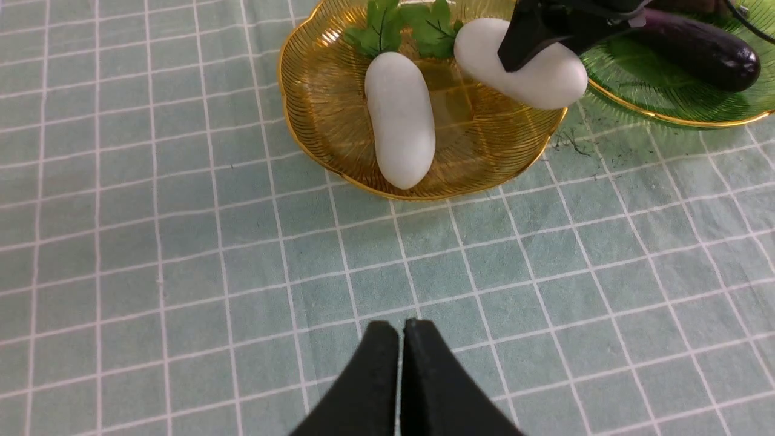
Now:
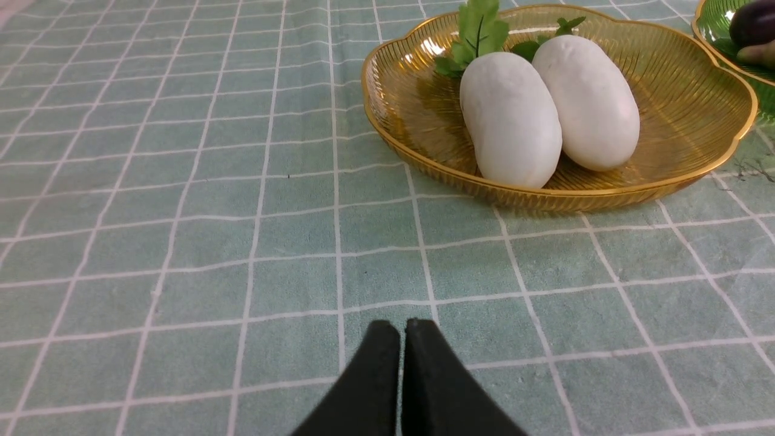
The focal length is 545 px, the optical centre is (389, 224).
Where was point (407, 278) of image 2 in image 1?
[329, 255]
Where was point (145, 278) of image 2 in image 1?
[148, 270]
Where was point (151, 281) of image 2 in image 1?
[154, 271]
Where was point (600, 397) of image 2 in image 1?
[443, 327]
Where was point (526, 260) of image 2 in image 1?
[406, 233]
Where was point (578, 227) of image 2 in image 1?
[441, 204]
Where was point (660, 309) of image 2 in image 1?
[484, 264]
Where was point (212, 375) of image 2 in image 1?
[215, 337]
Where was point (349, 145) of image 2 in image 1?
[274, 129]
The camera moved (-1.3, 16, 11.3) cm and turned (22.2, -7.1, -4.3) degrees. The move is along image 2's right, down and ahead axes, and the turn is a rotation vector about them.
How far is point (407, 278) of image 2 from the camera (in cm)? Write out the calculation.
In image 1: (329, 255)
Lens distortion: small
Without the rotation = (329, 255) rotated by (-22.2, 7.1, 4.3) degrees = (384, 480)
Parallax in y = 480 - 278 = 202 px
Pixels from centre = 480 - 224 = 256 px
Depth = (focal length * move down - pixels from centre * move ahead) / parallax = (545 * 16 - 256 * 11.3) / 202 = (8720 - 2892.8) / 202 = 5827.2 / 202 = 28.8 cm
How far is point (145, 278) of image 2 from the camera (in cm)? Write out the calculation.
In image 1: (148, 270)
Lens distortion: small
Without the rotation = (148, 270) rotated by (-22.2, 7.1, 4.3) degrees = (193, 476)
Parallax in y = 476 - 278 = 198 px
Pixels from centre = 476 - 224 = 252 px
Depth = (focal length * move down - pixels from centre * move ahead) / parallax = (545 * 16 - 252 * 11.3) / 198 = (8720 - 2847.6) / 198 = 5872.4 / 198 = 29.7 cm
